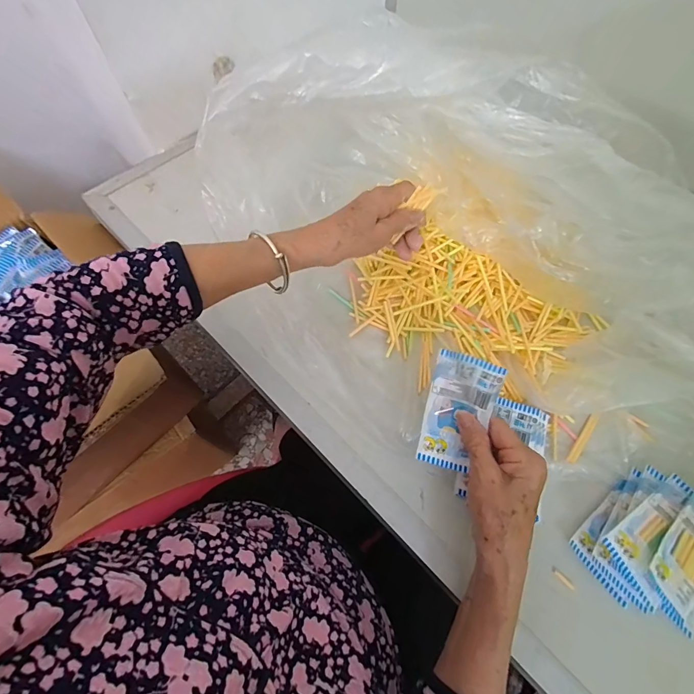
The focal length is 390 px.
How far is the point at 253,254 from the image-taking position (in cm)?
33.1

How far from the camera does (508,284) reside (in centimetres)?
45.2

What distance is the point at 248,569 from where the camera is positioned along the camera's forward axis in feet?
0.947

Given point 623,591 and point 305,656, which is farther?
point 623,591

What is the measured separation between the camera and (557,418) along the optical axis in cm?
39.6

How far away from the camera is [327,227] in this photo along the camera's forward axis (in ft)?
1.123

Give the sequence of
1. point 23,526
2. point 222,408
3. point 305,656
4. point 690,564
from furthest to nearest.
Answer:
point 222,408
point 690,564
point 305,656
point 23,526

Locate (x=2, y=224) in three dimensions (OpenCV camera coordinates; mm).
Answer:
(-460, -163, 520)

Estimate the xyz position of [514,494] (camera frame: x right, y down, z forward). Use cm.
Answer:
(12.6, 11.1, 28.8)

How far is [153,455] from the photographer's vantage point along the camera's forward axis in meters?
0.651

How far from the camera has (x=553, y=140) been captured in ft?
1.091

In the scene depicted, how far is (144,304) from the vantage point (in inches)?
12.03

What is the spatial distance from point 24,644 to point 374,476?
0.895ft

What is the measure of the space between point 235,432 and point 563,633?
715 millimetres

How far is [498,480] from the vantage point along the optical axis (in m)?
0.295

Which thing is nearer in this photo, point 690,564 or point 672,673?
point 690,564

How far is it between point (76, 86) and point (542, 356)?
84.8 cm

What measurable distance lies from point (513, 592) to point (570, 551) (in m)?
0.105

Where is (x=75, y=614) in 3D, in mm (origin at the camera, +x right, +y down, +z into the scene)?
(-126, 124, 181)

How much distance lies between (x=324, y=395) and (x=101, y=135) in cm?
69.7

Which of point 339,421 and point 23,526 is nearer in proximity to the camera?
point 23,526

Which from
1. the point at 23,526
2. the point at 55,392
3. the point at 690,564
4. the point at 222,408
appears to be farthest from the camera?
the point at 222,408

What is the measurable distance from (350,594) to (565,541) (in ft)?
0.671
